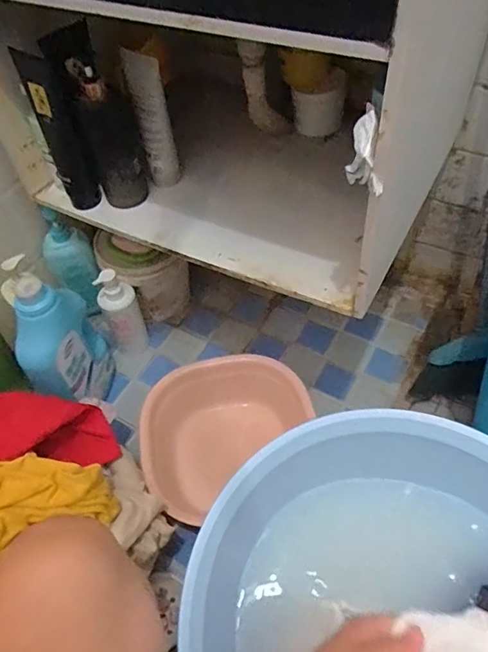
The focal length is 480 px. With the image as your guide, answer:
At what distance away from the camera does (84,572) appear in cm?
34.1

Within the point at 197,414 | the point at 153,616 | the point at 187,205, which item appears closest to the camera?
the point at 153,616

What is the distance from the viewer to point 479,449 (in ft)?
1.670

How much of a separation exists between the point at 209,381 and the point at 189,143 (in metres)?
0.413

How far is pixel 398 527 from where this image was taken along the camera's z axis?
1.880 ft

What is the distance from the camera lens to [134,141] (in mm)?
702

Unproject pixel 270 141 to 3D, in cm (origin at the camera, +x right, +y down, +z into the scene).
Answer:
(4.4, -30.6, 80.3)

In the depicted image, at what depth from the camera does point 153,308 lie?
0.986 m

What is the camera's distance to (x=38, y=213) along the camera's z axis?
88.2 cm

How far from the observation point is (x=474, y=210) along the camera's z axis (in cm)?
90.0

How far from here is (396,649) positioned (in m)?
0.326

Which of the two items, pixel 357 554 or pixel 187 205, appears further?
pixel 187 205

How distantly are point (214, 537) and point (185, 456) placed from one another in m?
0.374

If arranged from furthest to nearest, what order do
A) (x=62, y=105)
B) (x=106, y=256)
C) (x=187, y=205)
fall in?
(x=106, y=256) > (x=187, y=205) > (x=62, y=105)

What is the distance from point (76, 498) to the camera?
0.587m

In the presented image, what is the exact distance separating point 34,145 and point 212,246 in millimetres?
330

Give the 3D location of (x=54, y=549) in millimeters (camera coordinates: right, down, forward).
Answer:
(-134, 157, 341)

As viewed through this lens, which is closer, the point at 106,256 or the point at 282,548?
the point at 282,548

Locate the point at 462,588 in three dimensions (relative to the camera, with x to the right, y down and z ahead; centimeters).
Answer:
(24.1, 28.9, 53.3)

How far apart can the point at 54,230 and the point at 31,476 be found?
19.06 inches

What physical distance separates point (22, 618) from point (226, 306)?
76.2 centimetres

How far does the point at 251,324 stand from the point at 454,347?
397 millimetres

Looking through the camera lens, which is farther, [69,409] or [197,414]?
[197,414]
